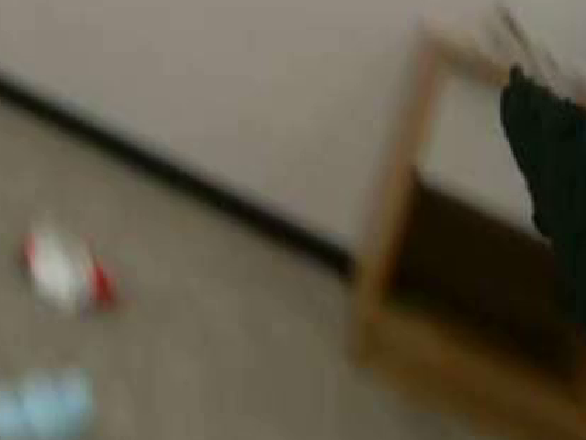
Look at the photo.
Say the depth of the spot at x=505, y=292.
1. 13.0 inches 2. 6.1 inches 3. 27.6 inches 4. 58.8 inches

4

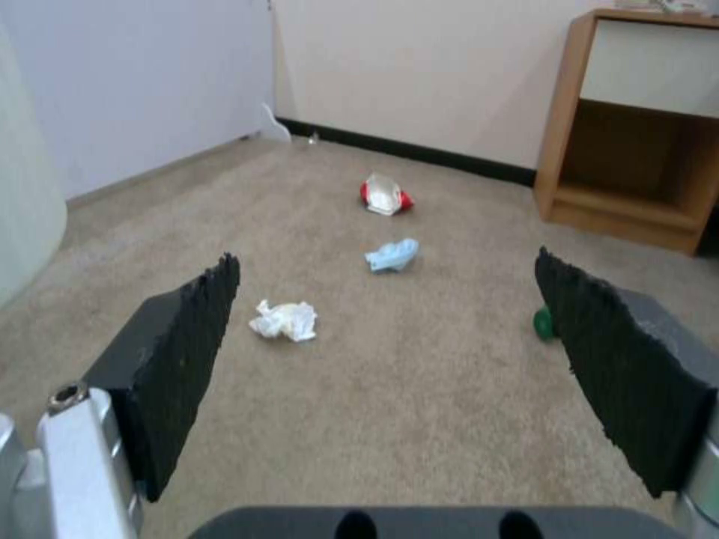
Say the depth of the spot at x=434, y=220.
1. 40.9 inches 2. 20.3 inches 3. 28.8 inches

1

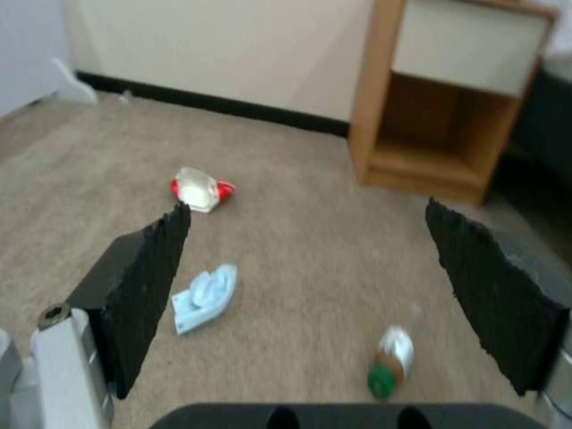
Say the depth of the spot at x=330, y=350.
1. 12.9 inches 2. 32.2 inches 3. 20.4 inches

3

